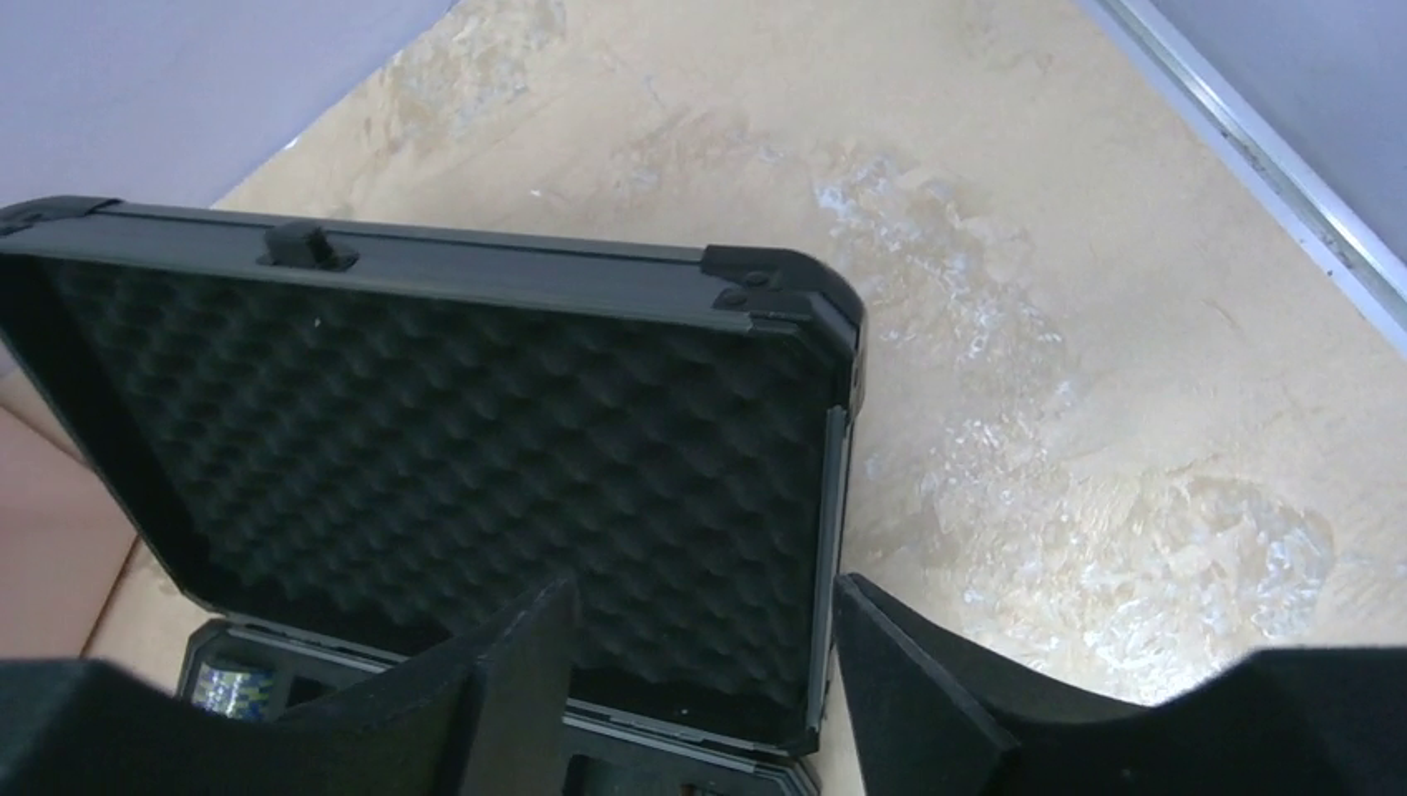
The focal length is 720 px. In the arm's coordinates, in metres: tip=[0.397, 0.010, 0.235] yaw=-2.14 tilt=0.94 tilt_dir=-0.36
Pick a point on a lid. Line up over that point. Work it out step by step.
Lid: pixel (394, 435)
Spot straight below the gripper: (797, 561)
Gap right in the picture ≈ -0.156 m
Gap up in the picture ≈ 0.050 m
Picture right, in the arm's axes = (cos(yaw), sin(yaw)) = (cos(-2.14), sin(-2.14)) = (-0.539, -0.842)
Picture up, in the arm's axes = (-sin(yaw), cos(yaw)) = (0.842, -0.539)
Move = gap right · picture right + gap up · picture up = -0.156 · (-0.539, -0.842) + 0.050 · (0.842, -0.539) = (0.126, 0.104) m
Goal = tip + move = (0.397, 0.010) + (0.126, 0.104) = (0.523, 0.114) m
Length of the move = √(0.126² + 0.104²) = 0.163 m
Lined up already (within 0.02 m)? 0.163 ≥ 0.02, so no
